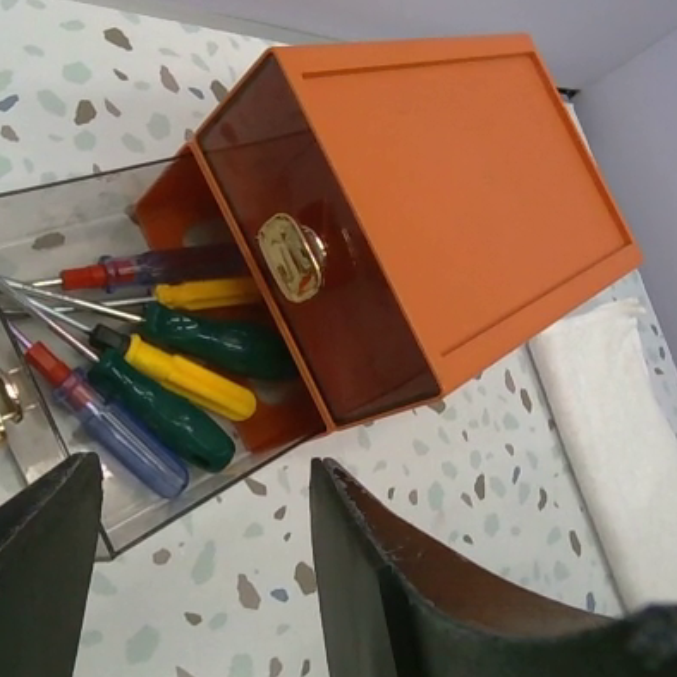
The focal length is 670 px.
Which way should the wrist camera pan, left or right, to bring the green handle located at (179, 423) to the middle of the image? Left
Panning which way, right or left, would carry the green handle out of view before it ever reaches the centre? Right
